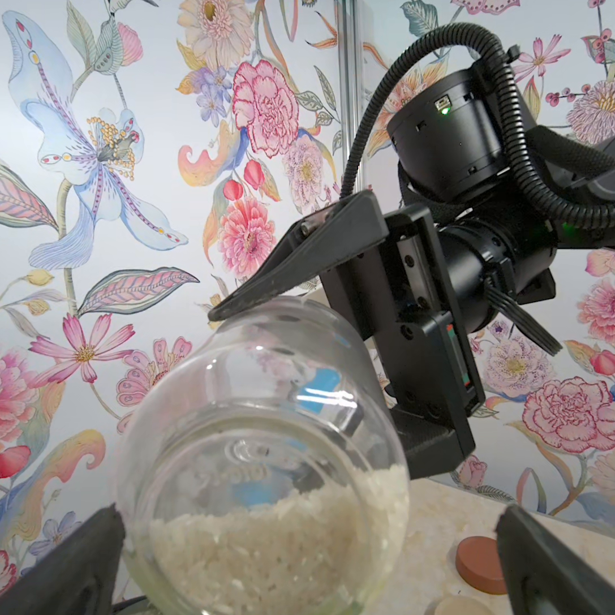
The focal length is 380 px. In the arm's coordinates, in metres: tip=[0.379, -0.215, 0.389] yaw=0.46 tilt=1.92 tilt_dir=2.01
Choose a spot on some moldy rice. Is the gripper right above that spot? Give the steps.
Moldy rice: at (272, 554)
Going straight down, the gripper lands at: (311, 532)
Gap right in the image ≈ -0.010 m
Gap up in the image ≈ 0.000 m
Image right, in the arm's axes = (cos(yaw), sin(yaw)) = (cos(0.46), sin(0.46)) = (0.896, 0.444)
Image up, in the arm's axes = (-sin(yaw), cos(yaw)) = (-0.444, 0.896)
Move = gap right × image right + gap up × image up = -0.010 × (0.896, 0.444) + 0.000 × (-0.444, 0.896) = (-0.009, -0.004) m
Goal = tip + move = (0.379, -0.215) + (-0.009, -0.004) = (0.370, -0.219) m
Distance to move = √((-0.009)² + (-0.004)²) = 0.010 m
Lined up (within 0.02 m)? 0.010 < 0.02, so yes
